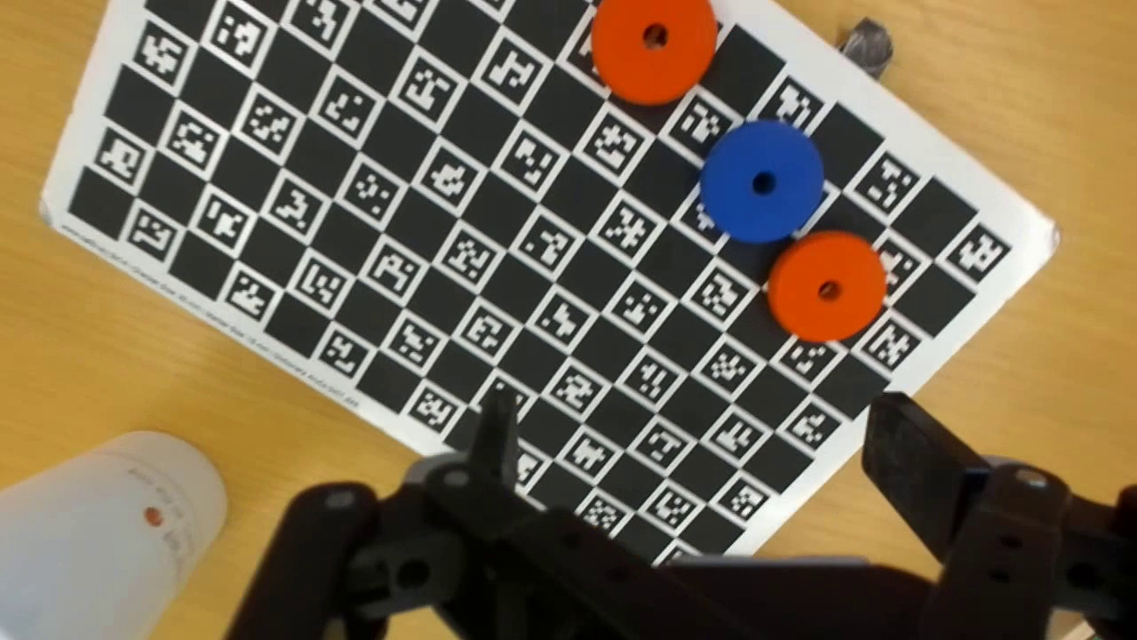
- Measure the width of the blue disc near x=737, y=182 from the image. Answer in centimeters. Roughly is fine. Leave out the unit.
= 4
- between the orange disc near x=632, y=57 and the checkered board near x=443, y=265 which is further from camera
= checkered board
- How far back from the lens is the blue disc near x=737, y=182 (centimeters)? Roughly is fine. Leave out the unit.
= 20
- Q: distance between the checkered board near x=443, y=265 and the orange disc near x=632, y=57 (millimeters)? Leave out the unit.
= 94
